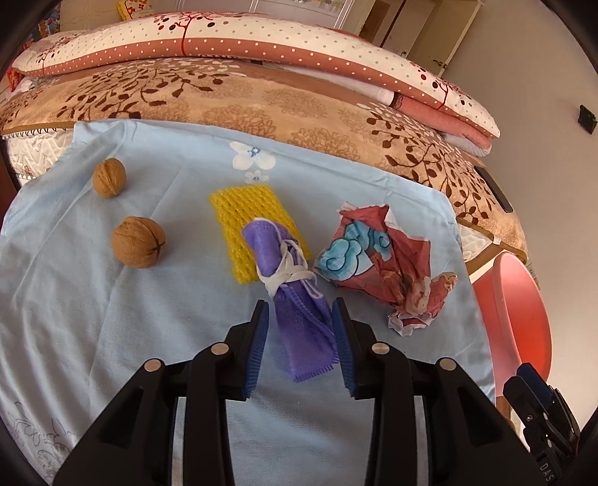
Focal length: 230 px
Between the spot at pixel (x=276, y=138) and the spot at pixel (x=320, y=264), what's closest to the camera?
The spot at pixel (x=320, y=264)
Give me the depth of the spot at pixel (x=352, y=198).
About 22.4 centimeters
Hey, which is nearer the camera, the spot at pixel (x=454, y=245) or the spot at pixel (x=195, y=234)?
The spot at pixel (x=195, y=234)
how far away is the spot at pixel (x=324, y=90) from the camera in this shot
About 37.0 centimeters
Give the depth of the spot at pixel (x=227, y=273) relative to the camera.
About 14.9 centimeters
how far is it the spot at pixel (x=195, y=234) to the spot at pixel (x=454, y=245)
About 28.5 centimeters
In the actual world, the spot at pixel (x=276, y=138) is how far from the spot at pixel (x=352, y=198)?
About 12.9 centimeters
